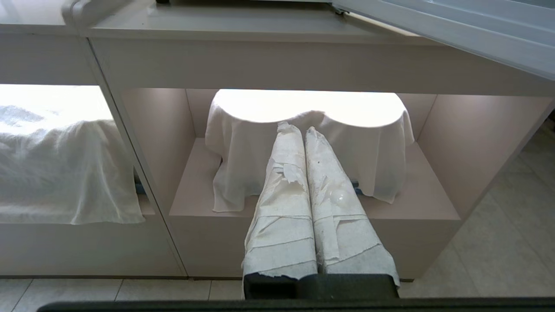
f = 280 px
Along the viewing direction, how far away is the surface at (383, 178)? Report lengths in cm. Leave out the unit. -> 76
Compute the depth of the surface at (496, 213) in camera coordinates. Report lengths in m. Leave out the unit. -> 1.31
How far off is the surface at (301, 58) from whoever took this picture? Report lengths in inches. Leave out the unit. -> 19
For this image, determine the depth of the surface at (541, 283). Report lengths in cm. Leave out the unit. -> 109
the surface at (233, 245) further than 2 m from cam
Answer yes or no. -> no
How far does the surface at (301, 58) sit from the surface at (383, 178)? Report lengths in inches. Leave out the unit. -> 17
